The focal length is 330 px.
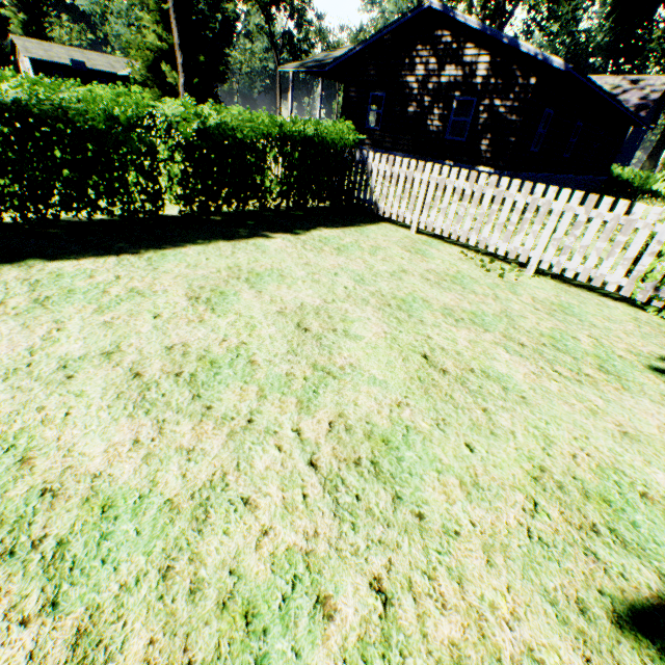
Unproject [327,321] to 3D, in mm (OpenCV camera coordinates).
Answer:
(-50, -117, 3572)

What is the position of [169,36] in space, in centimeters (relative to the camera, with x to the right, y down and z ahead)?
(-1146, -2084, 2344)

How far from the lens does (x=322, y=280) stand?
4.52 metres

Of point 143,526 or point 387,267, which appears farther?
point 387,267

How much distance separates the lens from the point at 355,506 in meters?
1.85

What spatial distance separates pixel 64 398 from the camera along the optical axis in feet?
7.38

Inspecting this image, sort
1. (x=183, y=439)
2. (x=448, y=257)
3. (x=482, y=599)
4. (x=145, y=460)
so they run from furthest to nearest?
(x=448, y=257) → (x=183, y=439) → (x=145, y=460) → (x=482, y=599)

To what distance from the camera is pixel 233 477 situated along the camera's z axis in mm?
1912

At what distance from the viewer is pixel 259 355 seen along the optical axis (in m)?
2.91

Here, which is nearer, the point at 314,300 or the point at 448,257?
the point at 314,300

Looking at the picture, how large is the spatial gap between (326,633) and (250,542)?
0.50m

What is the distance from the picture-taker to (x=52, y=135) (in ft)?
13.6

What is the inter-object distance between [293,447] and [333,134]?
24.3 feet

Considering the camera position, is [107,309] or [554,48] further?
[554,48]

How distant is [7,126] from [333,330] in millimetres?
4625

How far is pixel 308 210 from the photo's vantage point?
316 inches

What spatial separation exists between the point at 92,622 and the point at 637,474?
321 centimetres

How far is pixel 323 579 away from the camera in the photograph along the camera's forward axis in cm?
154

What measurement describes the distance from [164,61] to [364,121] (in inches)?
686

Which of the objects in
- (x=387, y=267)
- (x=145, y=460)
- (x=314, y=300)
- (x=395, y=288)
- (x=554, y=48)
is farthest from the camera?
(x=554, y=48)

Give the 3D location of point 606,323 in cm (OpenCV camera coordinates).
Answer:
(365, -12, 444)

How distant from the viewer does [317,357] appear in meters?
2.99

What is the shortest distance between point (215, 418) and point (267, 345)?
943 mm
